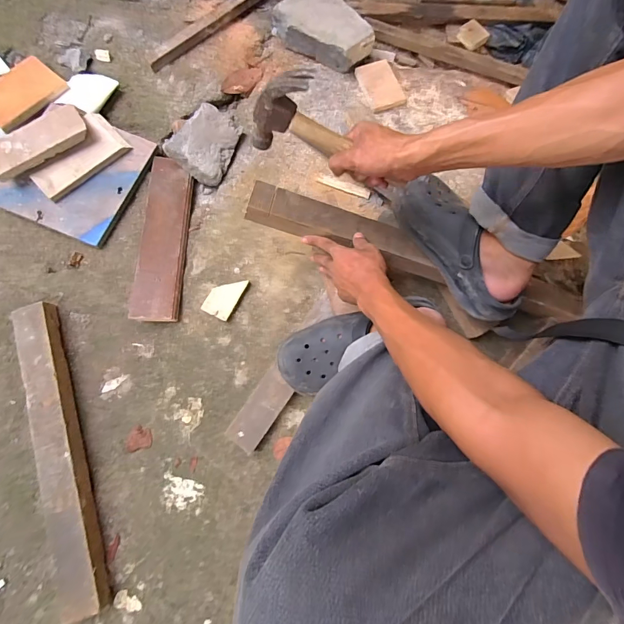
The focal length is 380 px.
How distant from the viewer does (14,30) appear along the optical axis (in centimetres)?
78.6

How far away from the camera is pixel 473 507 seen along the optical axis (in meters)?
0.276

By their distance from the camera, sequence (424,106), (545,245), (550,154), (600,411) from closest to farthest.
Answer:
(600,411)
(550,154)
(545,245)
(424,106)

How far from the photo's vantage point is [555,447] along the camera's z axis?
24.4cm

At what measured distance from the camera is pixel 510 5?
0.825 m

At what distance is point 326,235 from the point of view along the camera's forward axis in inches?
23.23

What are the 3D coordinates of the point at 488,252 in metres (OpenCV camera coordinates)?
(0.258, -0.091, 0.552)

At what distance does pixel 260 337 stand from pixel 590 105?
1.883 ft

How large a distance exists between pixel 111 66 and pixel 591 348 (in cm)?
101.6

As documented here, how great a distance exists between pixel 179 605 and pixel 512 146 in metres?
0.804

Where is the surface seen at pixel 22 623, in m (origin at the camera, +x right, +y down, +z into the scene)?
(-0.458, 0.485, 0.642)

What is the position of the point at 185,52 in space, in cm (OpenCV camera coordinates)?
(-29.1, -59.8, 80.5)

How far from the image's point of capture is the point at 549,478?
0.239 metres

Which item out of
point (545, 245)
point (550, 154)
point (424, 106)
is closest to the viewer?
point (550, 154)

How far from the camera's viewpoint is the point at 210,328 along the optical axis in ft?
2.354

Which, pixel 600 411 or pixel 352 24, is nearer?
pixel 600 411

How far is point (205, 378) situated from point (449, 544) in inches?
21.09

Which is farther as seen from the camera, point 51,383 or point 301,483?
point 51,383

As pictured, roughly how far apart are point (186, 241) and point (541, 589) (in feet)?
2.314

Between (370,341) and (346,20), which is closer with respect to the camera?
(370,341)

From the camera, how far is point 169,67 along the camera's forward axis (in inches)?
31.59

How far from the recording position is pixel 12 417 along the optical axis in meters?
0.682

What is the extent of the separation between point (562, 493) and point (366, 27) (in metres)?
0.902
